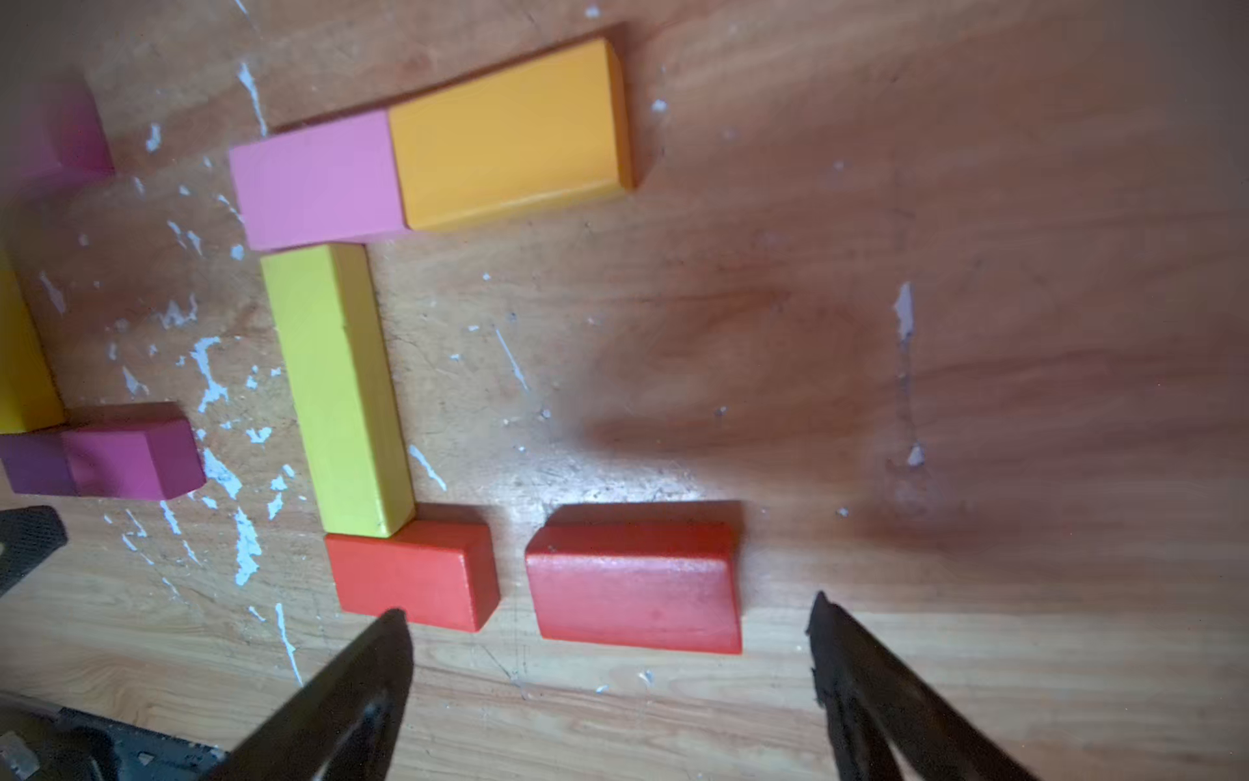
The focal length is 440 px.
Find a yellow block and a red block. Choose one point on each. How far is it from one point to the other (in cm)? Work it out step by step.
Yellow block: at (514, 142), depth ≈ 10.8 cm
Red block: at (626, 584), depth ≈ 12.5 cm
Offset in the image plane ≈ 11.2 cm
Depth offset = 12.5 - 10.8 = 1.7 cm
Straight-line distance = √(offset in the image plane² + depth offset²) = √(11.2² + 1.7²) = 11.3 cm
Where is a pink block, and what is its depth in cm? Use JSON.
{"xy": [318, 177], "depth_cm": 12.7}
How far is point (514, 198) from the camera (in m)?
0.11
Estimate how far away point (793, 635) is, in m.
0.13
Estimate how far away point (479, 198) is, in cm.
11.4
